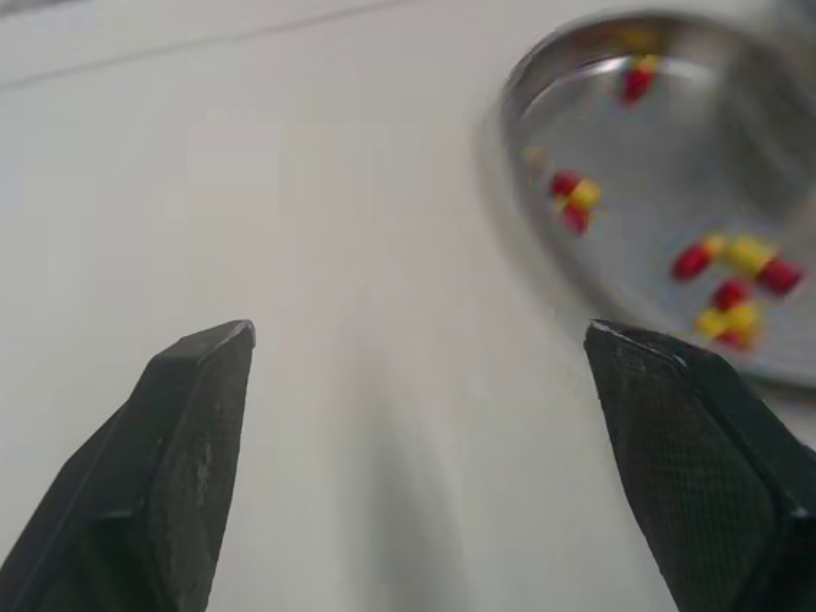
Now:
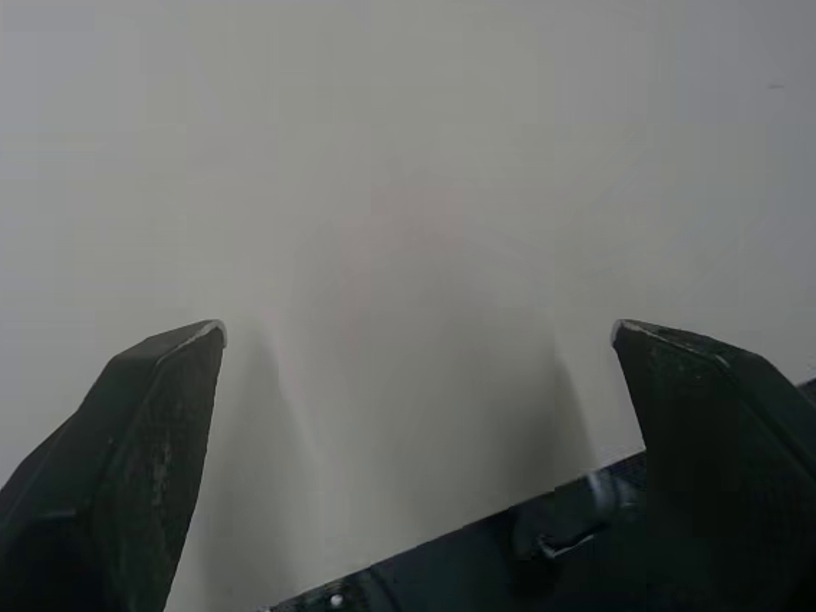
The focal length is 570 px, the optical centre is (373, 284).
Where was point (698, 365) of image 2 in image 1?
on the gripper
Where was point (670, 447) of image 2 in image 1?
on the gripper
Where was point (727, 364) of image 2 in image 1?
on the gripper
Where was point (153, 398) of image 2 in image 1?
on the gripper
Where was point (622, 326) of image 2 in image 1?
on the gripper
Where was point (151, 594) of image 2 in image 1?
on the gripper
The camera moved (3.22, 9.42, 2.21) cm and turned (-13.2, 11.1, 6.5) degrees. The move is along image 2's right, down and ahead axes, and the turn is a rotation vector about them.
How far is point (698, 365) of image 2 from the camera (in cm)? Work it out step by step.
In image 1: it moves with the camera, so can't triangulate
Depth by eye: about 7.4 cm
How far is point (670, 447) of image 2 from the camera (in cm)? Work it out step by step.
In image 1: it moves with the camera, so can't triangulate
Depth by eye: about 8.1 cm
